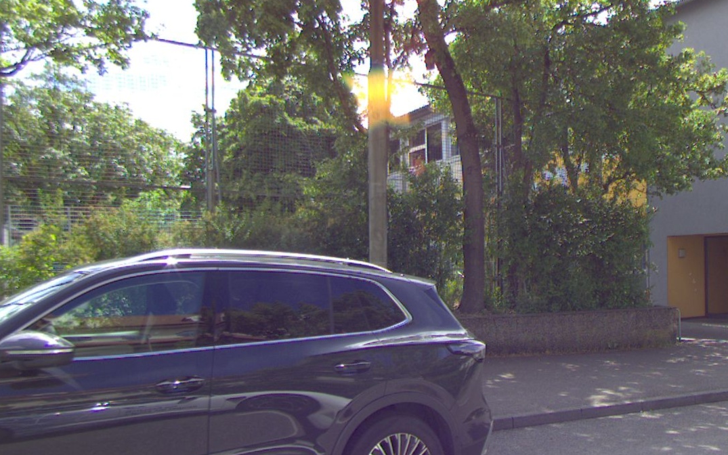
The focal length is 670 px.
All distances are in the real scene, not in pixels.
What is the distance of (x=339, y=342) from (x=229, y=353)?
0.63 metres

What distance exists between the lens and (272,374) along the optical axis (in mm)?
3559

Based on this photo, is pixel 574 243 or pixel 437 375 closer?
pixel 437 375

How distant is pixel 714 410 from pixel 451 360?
4.99m

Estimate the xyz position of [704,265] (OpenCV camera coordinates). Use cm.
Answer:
(1165, 122, 2187)

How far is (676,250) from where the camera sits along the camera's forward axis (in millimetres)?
21073

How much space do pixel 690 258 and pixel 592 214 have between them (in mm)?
10305

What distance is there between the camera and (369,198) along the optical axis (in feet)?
33.3

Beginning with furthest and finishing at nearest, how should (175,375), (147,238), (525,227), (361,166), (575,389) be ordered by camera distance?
(525,227) > (361,166) > (147,238) > (575,389) > (175,375)

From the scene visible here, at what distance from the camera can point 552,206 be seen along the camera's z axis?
1240 cm

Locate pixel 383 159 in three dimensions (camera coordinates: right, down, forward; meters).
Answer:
(0.31, -1.01, 10.42)

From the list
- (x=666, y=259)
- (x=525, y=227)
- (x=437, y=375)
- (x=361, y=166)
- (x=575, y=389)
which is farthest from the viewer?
(x=666, y=259)

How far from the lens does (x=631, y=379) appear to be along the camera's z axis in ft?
29.7

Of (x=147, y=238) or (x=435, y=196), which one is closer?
(x=147, y=238)

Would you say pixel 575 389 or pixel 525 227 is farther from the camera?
pixel 525 227

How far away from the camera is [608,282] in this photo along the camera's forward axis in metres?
13.5

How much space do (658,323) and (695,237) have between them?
9530 millimetres

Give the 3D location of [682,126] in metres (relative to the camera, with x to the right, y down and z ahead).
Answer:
(5.88, -1.80, 11.98)

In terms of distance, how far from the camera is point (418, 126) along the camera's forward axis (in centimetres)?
1055

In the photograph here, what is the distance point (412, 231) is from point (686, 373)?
491 centimetres

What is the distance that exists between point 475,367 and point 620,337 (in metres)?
10.0

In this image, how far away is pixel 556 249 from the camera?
1326cm

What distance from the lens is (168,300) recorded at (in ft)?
14.7
